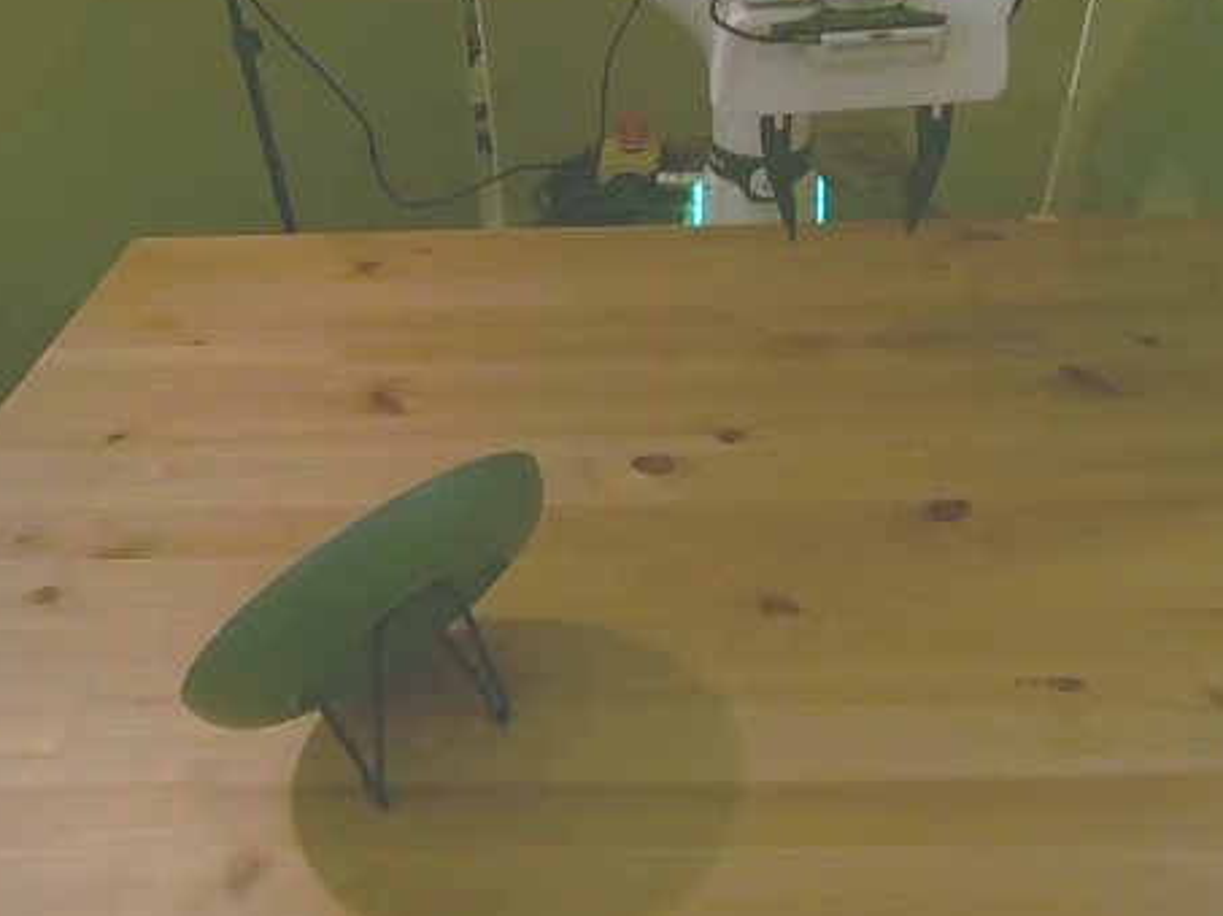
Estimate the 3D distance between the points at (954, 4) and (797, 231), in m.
0.184
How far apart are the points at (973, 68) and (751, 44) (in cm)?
14.9
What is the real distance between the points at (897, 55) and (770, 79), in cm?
8.4
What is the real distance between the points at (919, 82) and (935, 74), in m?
0.011
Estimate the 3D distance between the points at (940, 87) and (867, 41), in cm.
6.0
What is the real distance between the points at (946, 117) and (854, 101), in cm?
6.7
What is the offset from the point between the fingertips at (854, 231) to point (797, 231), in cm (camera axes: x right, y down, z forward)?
-4.4, 0.1, -1.2
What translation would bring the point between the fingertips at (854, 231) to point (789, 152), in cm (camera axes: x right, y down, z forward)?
-5.5, -5.2, -3.9
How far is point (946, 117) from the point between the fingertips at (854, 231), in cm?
10.4
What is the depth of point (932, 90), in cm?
70.3
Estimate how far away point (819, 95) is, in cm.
70.5
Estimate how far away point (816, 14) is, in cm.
67.3
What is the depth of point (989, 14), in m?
0.679
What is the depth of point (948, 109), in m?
0.716
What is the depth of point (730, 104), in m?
0.708
